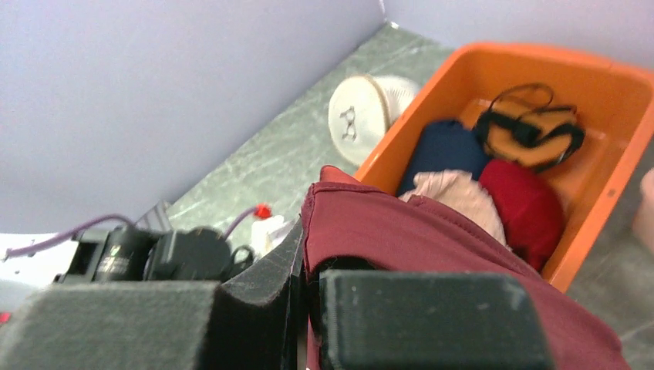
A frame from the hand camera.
Out of point (556, 37) and point (518, 250), the one further from the camera is point (556, 37).
Out of point (92, 83) and point (632, 296), the one further from the camera is point (92, 83).
Out of point (594, 62) and point (78, 78), the one further from the camera is point (78, 78).
The direct distance between point (594, 62) and point (92, 83) works out to 773 mm.
From the viewpoint of this photo, point (435, 108) is 544 mm away.
The actual distance between point (556, 37) and point (632, 296) is close to 385 mm.
